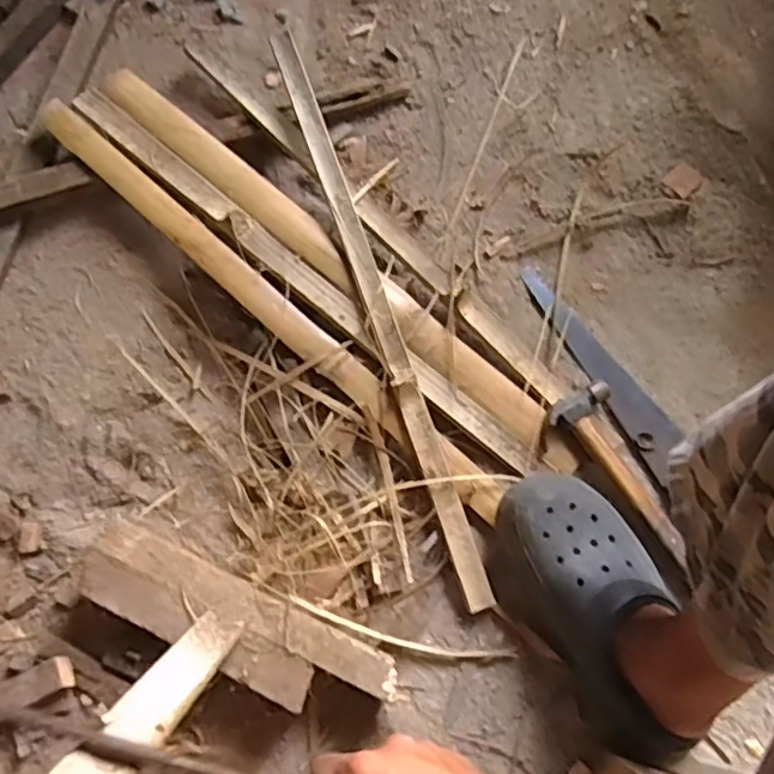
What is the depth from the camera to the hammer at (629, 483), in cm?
71.4
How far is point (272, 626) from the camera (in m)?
0.634
